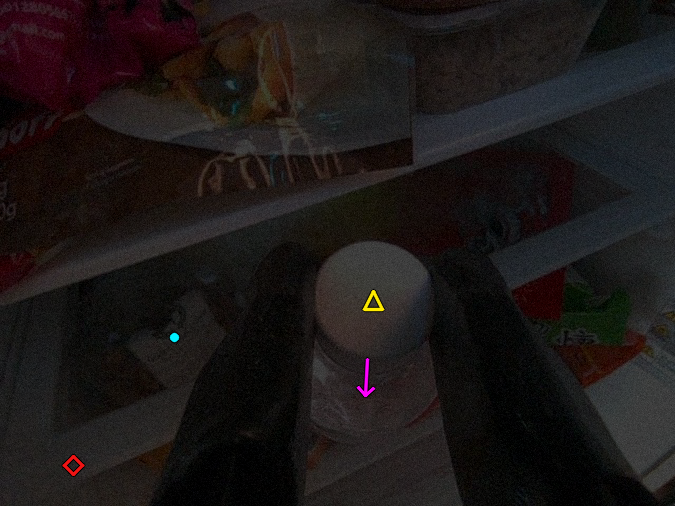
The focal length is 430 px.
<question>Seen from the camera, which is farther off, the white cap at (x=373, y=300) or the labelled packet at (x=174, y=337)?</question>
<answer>The labelled packet</answer>
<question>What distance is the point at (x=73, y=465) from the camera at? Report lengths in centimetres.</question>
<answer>16.8 cm</answer>
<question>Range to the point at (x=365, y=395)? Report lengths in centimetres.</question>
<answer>10.2 cm</answer>
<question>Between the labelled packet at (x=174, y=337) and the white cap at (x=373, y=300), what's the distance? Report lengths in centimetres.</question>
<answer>17.5 cm</answer>
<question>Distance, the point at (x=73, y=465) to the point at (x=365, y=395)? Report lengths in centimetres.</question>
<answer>13.9 cm</answer>
